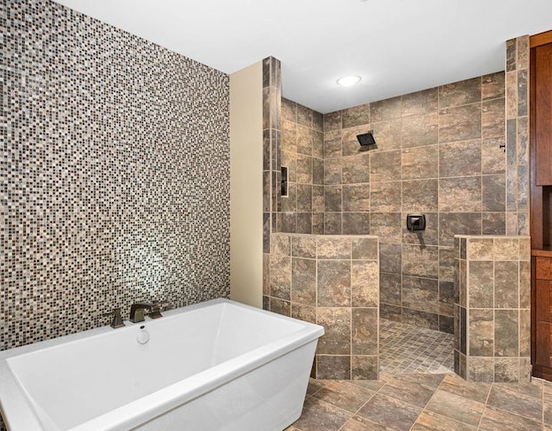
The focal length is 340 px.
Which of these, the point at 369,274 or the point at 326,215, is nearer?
the point at 369,274

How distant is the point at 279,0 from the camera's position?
210 cm

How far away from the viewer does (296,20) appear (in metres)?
2.32

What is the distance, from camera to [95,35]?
225cm

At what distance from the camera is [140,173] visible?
2.47 m

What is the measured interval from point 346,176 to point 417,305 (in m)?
1.69

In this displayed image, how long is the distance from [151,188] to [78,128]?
609mm

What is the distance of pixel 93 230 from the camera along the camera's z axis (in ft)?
7.31

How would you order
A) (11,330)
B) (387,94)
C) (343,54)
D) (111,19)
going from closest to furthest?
(11,330) → (111,19) → (343,54) → (387,94)

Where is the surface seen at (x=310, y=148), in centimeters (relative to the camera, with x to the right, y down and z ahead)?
(42, -83, 415)

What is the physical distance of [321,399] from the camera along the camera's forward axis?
2241 millimetres

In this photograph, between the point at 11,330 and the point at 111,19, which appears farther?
the point at 111,19

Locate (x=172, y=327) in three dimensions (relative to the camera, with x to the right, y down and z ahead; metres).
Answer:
(-0.74, 0.79, 2.38)

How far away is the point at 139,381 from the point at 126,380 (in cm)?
9

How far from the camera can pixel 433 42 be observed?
2.59 m

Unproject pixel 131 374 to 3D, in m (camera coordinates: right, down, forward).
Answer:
(-0.90, 0.99, 2.09)

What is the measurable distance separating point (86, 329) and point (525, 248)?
3.06 meters

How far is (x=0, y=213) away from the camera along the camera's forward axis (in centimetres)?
186

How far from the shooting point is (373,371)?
97.5 inches

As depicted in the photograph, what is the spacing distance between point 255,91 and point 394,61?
48.7 inches

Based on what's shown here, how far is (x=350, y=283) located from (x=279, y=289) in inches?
23.2

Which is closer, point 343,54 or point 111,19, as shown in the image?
point 111,19

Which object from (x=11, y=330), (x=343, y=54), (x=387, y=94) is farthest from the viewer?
(x=387, y=94)
